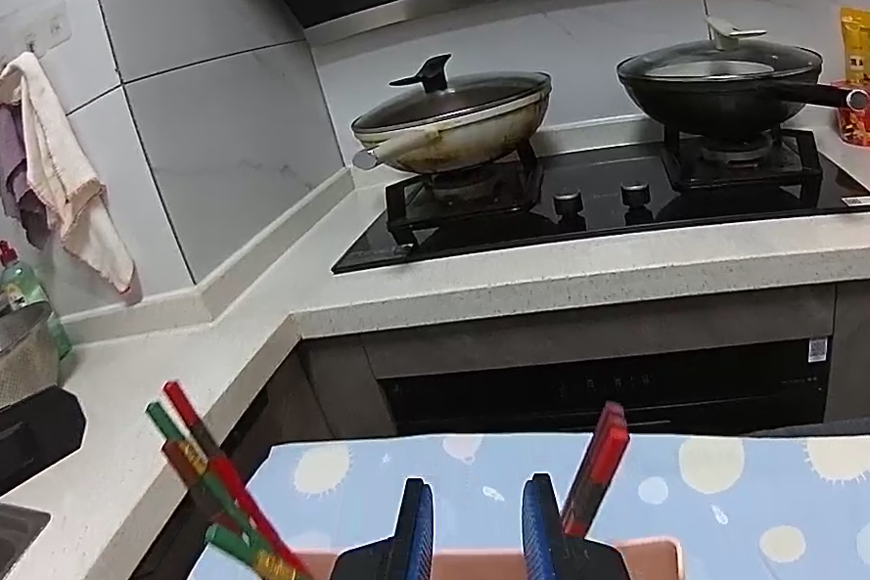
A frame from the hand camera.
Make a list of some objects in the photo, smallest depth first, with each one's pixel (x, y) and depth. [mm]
- red chopstick: [219, 464], 254 mm
- frying pan with lid: [733, 86], 686 mm
- frying pan with lid: [442, 123], 785 mm

